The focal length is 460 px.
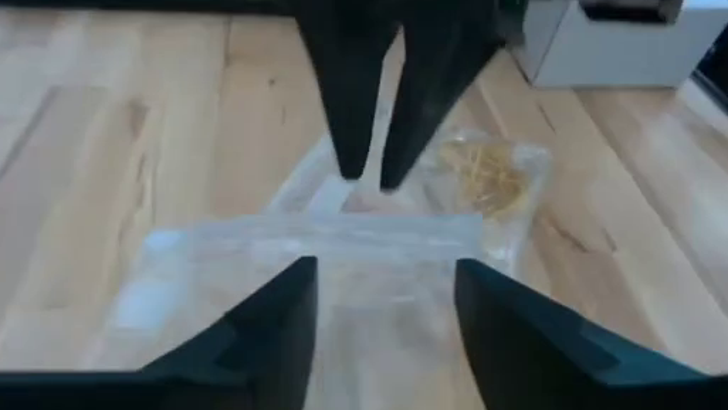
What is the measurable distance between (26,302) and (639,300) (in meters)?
0.342

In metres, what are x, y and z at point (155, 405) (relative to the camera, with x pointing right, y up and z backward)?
(-0.016, -0.015, -0.034)

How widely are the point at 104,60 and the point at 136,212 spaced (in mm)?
181

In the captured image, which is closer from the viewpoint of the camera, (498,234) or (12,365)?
(12,365)

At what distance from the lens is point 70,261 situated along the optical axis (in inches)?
9.88

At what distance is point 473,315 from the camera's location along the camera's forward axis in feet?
0.309

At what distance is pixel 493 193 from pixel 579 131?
0.408 ft

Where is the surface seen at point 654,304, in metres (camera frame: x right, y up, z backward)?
(0.172, -0.059, -0.276)

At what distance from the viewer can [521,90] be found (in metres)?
0.413

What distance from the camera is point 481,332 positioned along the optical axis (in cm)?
9.0

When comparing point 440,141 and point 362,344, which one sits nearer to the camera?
point 362,344

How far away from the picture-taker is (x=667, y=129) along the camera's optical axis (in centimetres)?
39.6

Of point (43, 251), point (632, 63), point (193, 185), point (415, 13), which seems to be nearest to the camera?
point (415, 13)

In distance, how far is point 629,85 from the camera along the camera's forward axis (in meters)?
0.431

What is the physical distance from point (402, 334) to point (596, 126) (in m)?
0.262

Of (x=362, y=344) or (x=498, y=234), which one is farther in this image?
(x=498, y=234)

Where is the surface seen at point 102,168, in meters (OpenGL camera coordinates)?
(-0.174, 0.025, -0.299)

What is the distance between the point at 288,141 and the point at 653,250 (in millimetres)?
258

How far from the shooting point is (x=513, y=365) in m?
0.078

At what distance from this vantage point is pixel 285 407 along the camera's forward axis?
0.242ft

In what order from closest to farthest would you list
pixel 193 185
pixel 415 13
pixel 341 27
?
pixel 415 13 < pixel 341 27 < pixel 193 185

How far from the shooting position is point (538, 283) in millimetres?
276

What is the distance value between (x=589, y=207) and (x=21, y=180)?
0.378 meters
